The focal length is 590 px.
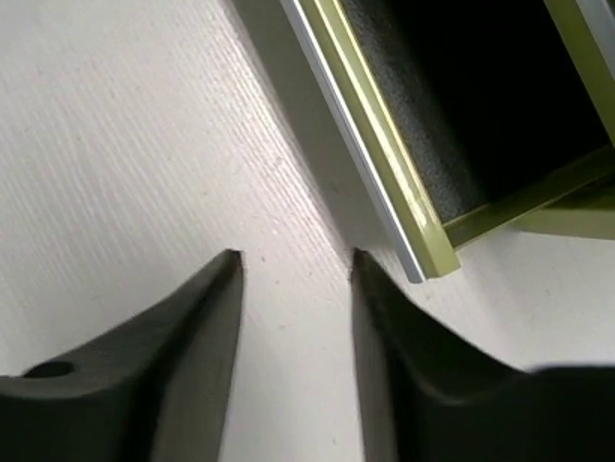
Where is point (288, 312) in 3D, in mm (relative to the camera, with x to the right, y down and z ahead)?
(-10, 42, 307)

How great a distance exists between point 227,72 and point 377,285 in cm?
21.0

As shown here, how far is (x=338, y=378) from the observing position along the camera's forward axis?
1.021ft

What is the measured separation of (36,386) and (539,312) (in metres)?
0.301

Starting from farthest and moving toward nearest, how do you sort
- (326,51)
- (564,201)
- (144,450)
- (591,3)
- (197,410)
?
(564,201) → (326,51) → (591,3) → (197,410) → (144,450)

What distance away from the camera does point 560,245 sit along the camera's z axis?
1.056 feet

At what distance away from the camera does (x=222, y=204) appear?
0.301 meters

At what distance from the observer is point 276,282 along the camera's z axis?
306 millimetres

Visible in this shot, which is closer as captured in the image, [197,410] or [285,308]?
[197,410]

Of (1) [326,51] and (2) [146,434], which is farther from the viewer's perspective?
(1) [326,51]

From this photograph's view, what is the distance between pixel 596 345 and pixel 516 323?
0.049 meters

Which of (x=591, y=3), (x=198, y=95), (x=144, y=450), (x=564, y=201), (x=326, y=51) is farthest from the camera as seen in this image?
(x=198, y=95)

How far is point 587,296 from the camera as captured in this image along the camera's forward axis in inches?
12.78

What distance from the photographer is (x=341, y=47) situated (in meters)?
0.226

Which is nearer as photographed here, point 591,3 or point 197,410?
point 197,410

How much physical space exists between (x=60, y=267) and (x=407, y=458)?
0.264 m

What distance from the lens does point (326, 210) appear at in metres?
0.307

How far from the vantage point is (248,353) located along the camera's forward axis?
0.306 m

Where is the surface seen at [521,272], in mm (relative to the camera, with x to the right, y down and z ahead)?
(117, 22, 320)

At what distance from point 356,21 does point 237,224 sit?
119 mm

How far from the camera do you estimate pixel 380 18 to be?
11.56 inches

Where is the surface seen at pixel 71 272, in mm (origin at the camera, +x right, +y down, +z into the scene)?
(-117, 20, 295)

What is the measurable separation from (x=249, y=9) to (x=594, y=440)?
29.8 centimetres
